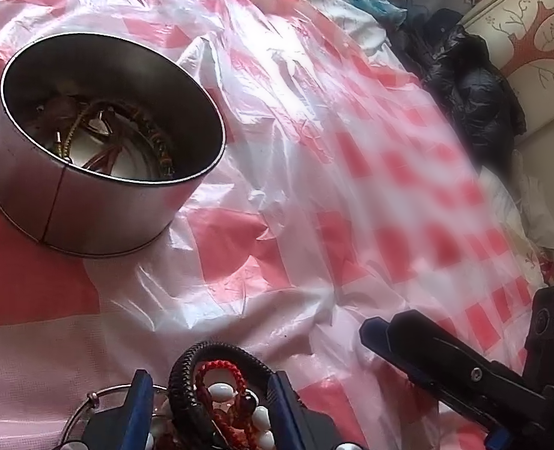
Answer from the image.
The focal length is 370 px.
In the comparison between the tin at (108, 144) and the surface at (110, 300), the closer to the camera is the surface at (110, 300).
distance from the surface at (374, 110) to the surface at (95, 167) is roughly twenty-one inches
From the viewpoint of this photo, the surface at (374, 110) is twenty-three inches away.
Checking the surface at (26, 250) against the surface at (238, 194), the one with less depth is the surface at (26, 250).
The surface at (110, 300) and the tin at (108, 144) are three inches apart.
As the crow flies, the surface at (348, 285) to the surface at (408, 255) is six inches.
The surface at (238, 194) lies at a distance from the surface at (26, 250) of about five inches.
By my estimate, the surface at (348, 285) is ten inches from the camera.
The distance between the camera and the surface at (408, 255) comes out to fifteen inches.
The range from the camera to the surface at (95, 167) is six inches.
